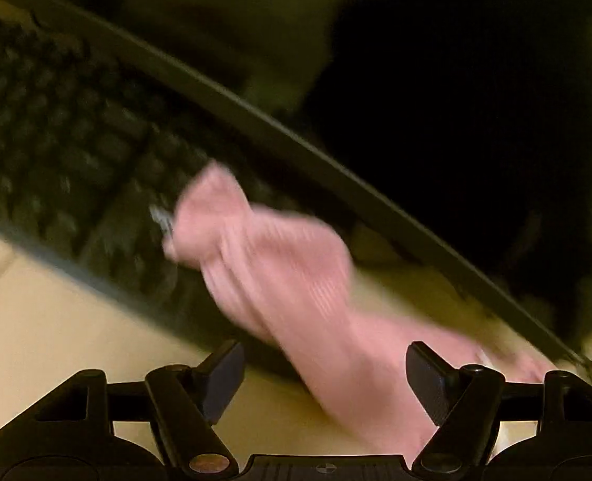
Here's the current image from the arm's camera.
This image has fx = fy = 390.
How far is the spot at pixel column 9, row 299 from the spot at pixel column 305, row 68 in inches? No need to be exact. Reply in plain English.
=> Measured in 3D, the distance from the spot at pixel column 9, row 299 to the spot at pixel column 305, row 68 is 7 inches.
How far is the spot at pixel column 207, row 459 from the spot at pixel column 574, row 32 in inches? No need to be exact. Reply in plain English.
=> Measured in 3D, the distance from the spot at pixel column 207, row 459 to the spot at pixel column 574, row 32 is 8 inches.
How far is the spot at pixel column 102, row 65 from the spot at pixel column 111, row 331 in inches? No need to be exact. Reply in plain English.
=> Measured in 3D, the distance from the spot at pixel column 102, row 65 to the spot at pixel column 111, row 331 is 6 inches.
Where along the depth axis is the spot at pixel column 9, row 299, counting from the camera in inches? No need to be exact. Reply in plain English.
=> Looking through the camera, the spot at pixel column 9, row 299 is about 6 inches away.
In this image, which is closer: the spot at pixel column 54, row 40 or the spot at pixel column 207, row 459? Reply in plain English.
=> Measured from the camera, the closer of the spot at pixel column 54, row 40 and the spot at pixel column 207, row 459 is the spot at pixel column 207, row 459.
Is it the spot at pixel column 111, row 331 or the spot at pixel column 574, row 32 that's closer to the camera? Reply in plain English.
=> Of the spot at pixel column 111, row 331 and the spot at pixel column 574, row 32, the one in front from the camera's view is the spot at pixel column 574, row 32.
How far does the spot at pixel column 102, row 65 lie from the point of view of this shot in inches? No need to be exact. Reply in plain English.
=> Seen from the camera, the spot at pixel column 102, row 65 lies at a depth of 8 inches.
